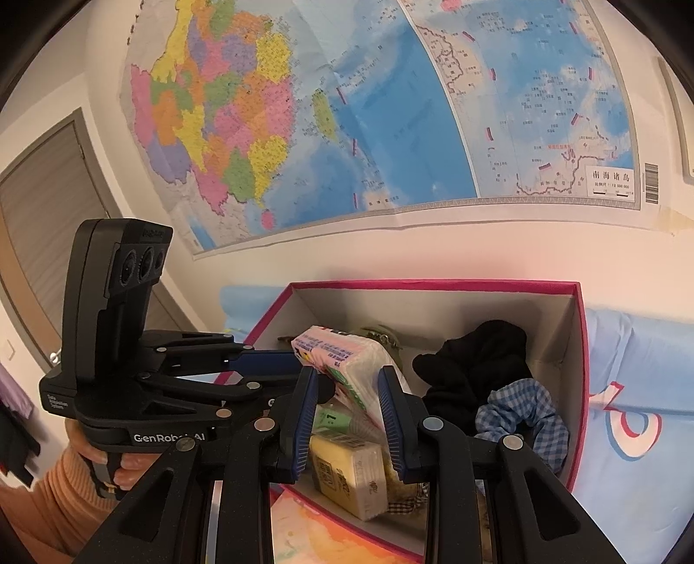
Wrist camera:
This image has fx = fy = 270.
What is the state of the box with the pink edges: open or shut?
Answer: Open at the top
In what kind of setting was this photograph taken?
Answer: It was taken indoors, in a room with pale walls and a door.
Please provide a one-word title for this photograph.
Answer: Gripping
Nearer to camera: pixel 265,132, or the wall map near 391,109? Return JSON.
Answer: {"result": "wall map near 391,109"}
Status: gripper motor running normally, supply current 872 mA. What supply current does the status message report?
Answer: The reported supply current is 872 mA.
